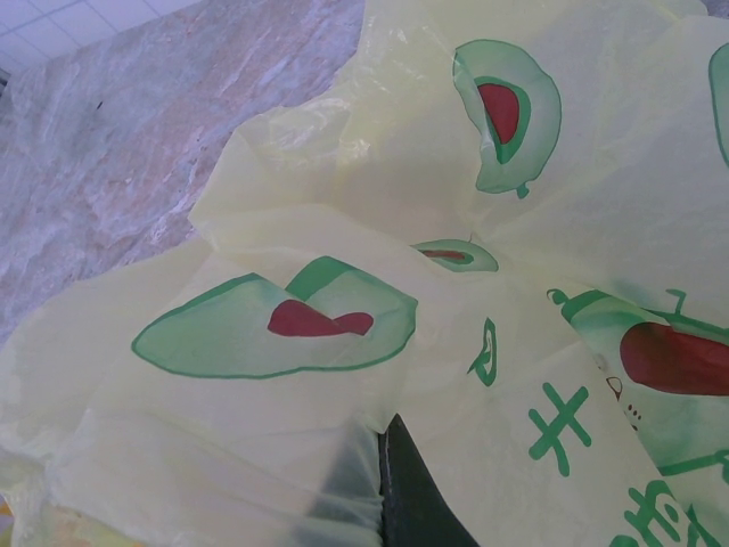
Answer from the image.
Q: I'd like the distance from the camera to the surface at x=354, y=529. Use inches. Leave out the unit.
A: 2.7
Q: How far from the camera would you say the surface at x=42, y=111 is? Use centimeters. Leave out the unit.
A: 54.4
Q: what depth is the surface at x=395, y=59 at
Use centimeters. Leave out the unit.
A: 18.1
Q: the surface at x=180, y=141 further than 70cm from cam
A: No
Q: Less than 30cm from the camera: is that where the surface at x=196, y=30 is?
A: No
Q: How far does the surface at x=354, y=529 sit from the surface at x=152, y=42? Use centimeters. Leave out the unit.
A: 55.6
